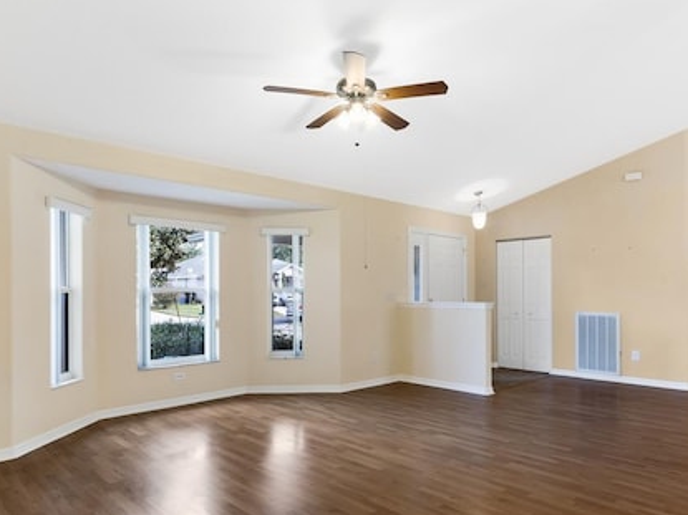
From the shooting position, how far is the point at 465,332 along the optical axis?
5.98 metres

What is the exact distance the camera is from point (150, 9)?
2920 millimetres

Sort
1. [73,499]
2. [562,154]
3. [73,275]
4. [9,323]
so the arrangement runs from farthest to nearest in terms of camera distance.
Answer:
[562,154] → [73,275] → [9,323] → [73,499]

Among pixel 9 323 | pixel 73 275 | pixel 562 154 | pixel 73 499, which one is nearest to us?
pixel 73 499

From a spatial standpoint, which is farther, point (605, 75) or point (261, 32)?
point (605, 75)

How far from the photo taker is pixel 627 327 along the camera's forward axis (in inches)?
246

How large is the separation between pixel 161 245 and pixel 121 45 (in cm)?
271

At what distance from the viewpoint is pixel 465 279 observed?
8003 millimetres

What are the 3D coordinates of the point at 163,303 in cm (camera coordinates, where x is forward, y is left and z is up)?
(555, 202, -54)

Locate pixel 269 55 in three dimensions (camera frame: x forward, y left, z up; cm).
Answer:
(345, 50, 137)

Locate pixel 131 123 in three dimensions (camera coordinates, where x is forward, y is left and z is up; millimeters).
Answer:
(4150, 1716, 1080)

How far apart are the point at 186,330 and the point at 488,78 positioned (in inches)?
165

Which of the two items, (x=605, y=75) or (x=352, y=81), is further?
(x=605, y=75)

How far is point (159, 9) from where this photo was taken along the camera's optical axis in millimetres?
2925

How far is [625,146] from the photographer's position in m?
6.20

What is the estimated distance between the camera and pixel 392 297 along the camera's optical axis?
22.3 ft

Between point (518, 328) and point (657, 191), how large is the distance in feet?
9.24

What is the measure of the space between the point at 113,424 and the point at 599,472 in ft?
14.2

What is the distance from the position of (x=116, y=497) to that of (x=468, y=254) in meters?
6.41

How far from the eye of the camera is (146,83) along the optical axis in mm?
3644

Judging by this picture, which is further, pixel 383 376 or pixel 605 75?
pixel 383 376

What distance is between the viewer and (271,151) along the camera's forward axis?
4920mm

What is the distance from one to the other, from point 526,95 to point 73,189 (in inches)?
169
